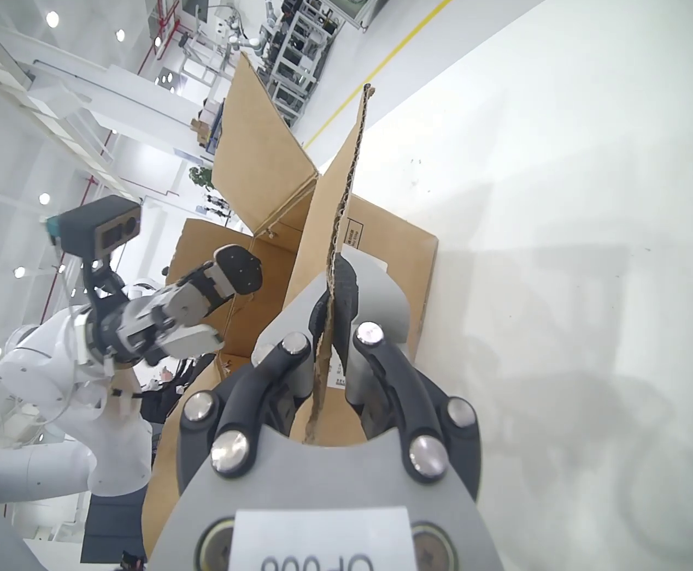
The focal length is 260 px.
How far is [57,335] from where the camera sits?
0.777 feet

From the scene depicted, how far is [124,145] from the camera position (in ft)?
20.468

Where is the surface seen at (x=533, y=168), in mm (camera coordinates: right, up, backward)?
(168, 105, -227)

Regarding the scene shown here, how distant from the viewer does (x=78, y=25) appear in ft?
13.207

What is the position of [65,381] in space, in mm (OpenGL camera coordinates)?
(-274, -95, -233)

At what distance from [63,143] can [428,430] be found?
31.100 ft

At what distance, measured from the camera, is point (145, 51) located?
5.758 meters

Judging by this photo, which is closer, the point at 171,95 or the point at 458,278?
the point at 458,278

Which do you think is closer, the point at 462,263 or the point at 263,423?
the point at 263,423

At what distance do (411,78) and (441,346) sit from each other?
210.2 centimetres

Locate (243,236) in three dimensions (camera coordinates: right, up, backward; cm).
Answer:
(-16.7, 8.0, -41.4)

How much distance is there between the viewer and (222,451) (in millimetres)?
54

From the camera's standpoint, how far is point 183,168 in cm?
644.9

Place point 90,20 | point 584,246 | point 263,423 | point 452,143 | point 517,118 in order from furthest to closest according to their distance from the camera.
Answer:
point 90,20
point 452,143
point 517,118
point 584,246
point 263,423

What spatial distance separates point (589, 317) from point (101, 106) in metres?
8.021

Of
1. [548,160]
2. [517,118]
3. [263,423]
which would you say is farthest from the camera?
[517,118]

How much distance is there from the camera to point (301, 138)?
3.987m

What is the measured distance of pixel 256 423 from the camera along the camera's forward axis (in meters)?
0.062

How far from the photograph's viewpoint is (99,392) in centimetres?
26.7

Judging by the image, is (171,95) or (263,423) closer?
(263,423)

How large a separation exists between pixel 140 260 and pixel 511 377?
8548 millimetres

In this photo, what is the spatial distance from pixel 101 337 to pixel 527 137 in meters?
0.442

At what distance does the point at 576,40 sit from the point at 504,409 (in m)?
0.337
